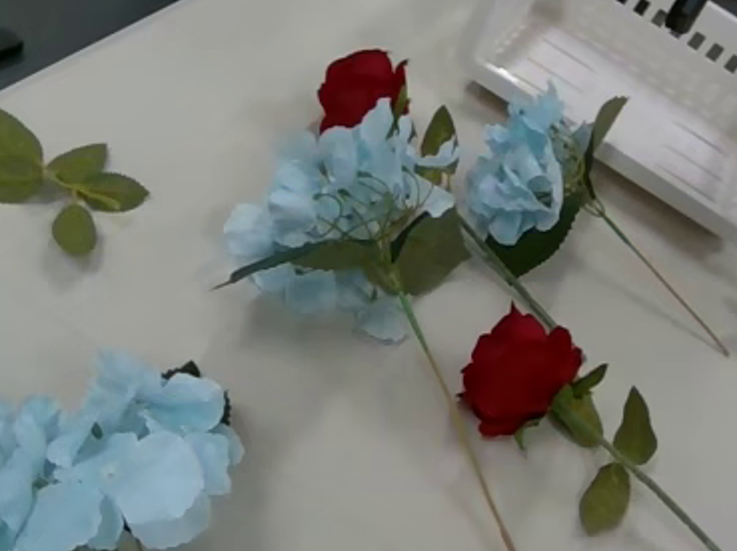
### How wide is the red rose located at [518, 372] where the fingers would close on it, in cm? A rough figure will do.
6 cm

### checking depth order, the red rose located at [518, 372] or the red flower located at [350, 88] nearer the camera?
the red rose

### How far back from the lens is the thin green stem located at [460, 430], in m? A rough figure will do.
0.52 m

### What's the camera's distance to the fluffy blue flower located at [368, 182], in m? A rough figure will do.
0.50 m

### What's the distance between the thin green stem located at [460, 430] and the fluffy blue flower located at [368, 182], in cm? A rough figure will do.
17 cm

